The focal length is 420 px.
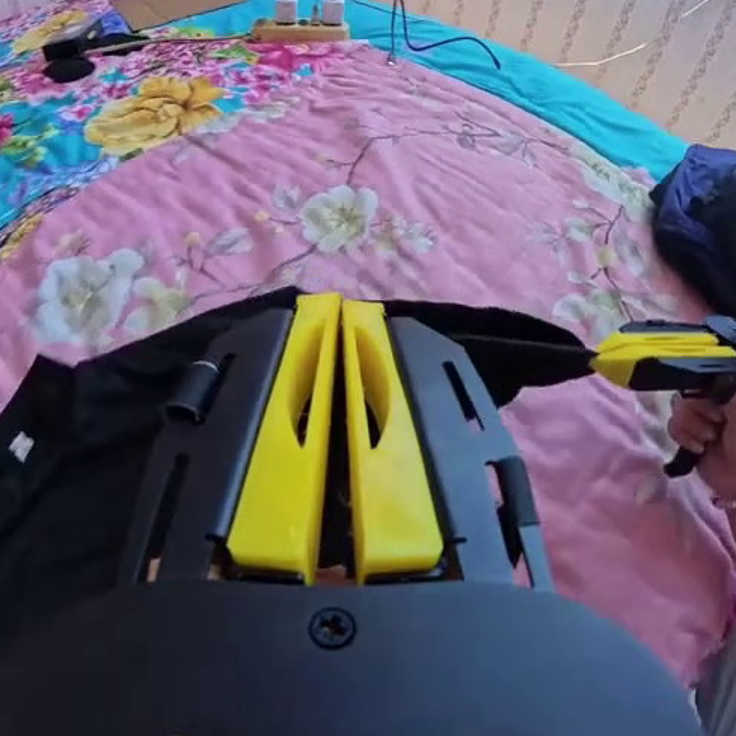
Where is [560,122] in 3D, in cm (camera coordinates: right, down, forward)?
(35.8, -42.8, 64.0)

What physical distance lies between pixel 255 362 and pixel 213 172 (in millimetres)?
524

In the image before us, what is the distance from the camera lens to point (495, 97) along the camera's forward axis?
2.150ft

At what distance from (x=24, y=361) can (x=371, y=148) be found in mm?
513

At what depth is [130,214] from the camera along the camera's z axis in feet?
1.505

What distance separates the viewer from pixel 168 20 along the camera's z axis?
74.7 cm

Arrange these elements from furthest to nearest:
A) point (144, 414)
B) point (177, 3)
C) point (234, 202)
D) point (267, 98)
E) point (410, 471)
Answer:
point (177, 3)
point (267, 98)
point (234, 202)
point (144, 414)
point (410, 471)

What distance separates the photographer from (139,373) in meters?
0.354

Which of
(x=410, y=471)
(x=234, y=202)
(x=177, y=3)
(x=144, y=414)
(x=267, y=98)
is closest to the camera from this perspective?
(x=410, y=471)

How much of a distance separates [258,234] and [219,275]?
71 millimetres

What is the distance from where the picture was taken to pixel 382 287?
45.3 cm

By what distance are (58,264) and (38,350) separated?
0.371ft

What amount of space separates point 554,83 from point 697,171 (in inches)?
14.12

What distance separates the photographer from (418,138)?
0.574 metres

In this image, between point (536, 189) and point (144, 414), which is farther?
point (536, 189)

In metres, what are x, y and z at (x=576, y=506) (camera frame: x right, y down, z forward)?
(0.193, 0.133, 0.365)

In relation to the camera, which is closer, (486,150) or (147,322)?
(147,322)

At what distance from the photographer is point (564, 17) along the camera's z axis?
41.20 inches

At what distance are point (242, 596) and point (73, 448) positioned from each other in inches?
14.31

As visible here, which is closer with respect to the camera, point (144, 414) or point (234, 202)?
point (144, 414)

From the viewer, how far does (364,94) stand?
620mm

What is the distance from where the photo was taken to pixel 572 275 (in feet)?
1.605

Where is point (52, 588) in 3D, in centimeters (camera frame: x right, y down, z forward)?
(-26.5, 20.4, 28.2)
